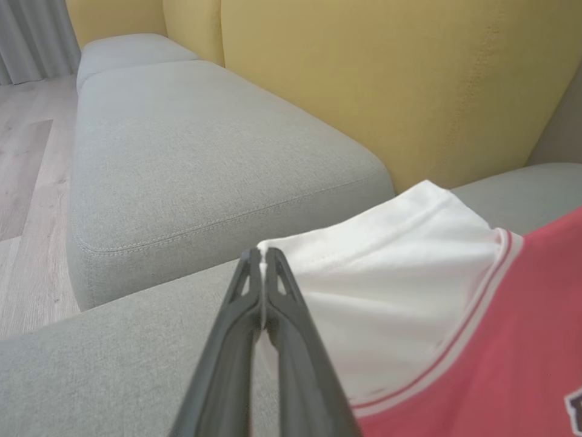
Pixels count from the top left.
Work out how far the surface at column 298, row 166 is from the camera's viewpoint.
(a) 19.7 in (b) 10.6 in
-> (a)
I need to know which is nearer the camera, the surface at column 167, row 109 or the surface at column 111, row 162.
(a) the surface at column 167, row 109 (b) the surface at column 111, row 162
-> (b)
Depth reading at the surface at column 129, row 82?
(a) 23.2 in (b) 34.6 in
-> (b)
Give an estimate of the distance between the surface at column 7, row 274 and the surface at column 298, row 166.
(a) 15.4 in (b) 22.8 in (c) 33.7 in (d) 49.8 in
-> (c)
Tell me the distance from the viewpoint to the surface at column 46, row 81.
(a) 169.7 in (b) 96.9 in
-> (b)
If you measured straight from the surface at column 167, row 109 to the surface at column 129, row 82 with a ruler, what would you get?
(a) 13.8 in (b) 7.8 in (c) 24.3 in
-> (a)
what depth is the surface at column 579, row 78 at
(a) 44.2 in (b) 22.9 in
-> (b)
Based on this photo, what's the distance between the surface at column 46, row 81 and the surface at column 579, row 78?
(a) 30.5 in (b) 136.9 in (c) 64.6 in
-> (b)
